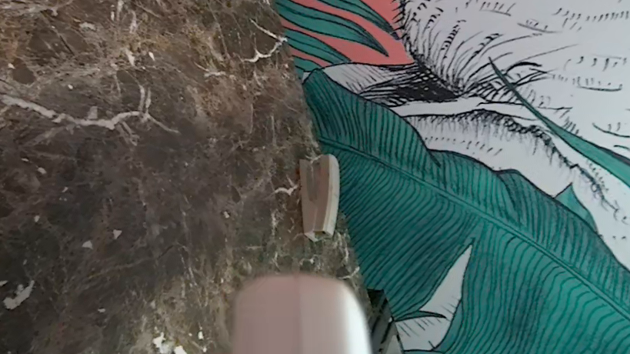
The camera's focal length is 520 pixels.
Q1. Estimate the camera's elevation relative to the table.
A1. The camera is at 0.265 metres.

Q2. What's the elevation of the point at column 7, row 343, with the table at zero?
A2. Its height is 0.000 metres.

